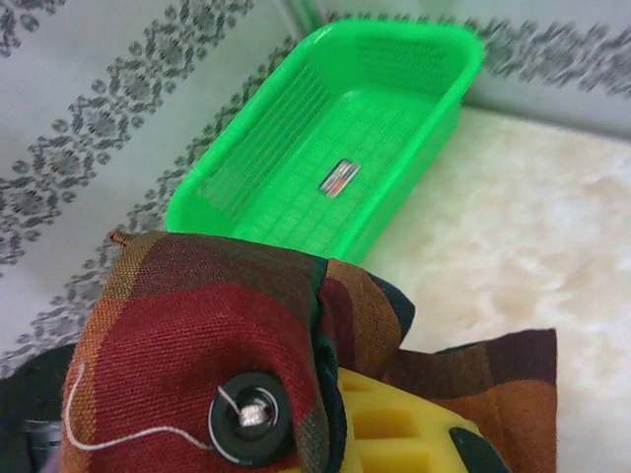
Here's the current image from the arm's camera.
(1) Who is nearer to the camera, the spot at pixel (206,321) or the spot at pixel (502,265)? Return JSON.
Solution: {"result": "spot at pixel (206,321)"}
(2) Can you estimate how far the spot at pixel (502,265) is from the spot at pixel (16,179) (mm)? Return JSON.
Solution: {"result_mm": 514}
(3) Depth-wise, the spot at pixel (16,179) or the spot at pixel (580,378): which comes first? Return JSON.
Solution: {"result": "spot at pixel (580,378)"}
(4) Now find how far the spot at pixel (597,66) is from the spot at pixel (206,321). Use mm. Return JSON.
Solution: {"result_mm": 449}
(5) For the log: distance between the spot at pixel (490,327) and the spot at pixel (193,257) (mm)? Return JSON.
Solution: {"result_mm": 345}
